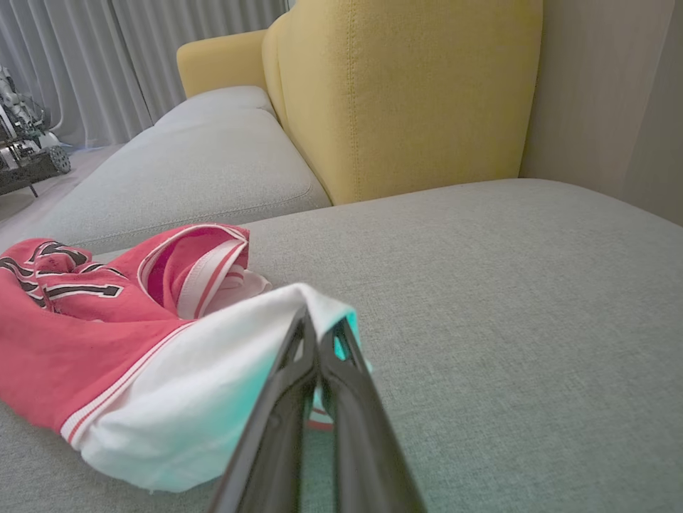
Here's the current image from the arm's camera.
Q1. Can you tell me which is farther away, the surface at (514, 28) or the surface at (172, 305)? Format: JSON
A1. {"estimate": "surface at (514, 28)"}

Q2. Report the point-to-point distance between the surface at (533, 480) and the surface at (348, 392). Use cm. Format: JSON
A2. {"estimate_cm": 13.2}

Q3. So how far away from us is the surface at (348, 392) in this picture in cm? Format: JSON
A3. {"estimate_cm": 7.1}

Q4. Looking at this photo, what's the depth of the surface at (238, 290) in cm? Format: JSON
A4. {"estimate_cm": 24.2}

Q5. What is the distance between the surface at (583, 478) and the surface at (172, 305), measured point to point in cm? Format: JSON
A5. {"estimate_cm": 23.2}

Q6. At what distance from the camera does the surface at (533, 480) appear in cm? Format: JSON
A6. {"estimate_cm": 14.9}

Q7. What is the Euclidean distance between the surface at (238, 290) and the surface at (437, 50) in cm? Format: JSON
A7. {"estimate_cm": 43.6}

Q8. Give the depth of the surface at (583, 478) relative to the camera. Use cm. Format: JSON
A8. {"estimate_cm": 14.8}

